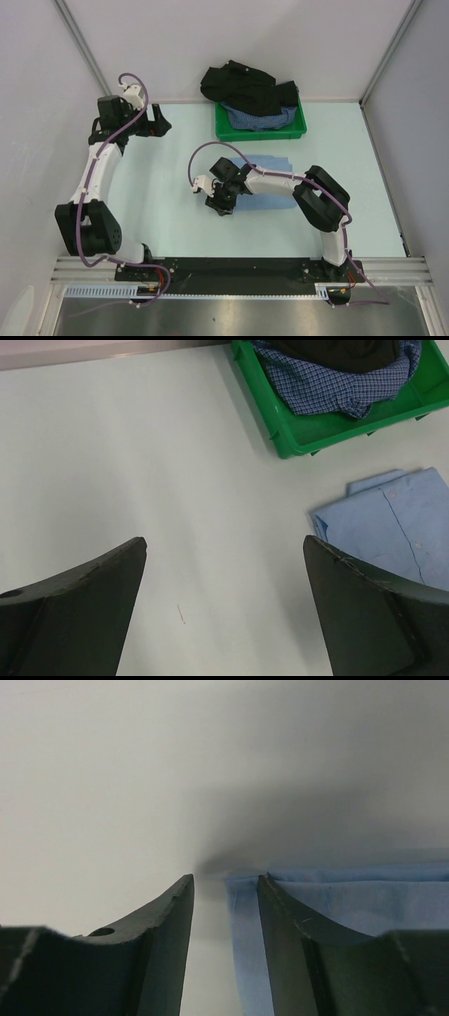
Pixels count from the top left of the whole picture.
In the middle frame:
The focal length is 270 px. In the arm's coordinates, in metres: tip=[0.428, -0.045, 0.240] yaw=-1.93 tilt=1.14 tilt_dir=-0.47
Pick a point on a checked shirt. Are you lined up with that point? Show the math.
Checked shirt: pixel (330, 382)
Where the gripper would land, going straight down: (189, 560)
Offset right in the image ≈ 0.212 m
Offset up in the image ≈ 0.276 m
Image right, in the arm's axes = (cos(yaw), sin(yaw)) = (cos(-1.93), sin(-1.93)) = (-0.352, -0.936)
Image up, in the arm's axes = (-sin(yaw), cos(yaw)) = (0.936, -0.352)
Move = offset right × image right + offset up × image up = 0.212 × (-0.352, -0.936) + 0.276 × (0.936, -0.352) = (0.184, -0.296) m
Target = tip + move = (0.428, -0.045) + (0.184, -0.296) = (0.612, -0.341) m
Distance to move = √(0.184² + (-0.296)²) = 0.349 m
Lined up (within 0.02 m)? 0.349 ≥ 0.02, so no
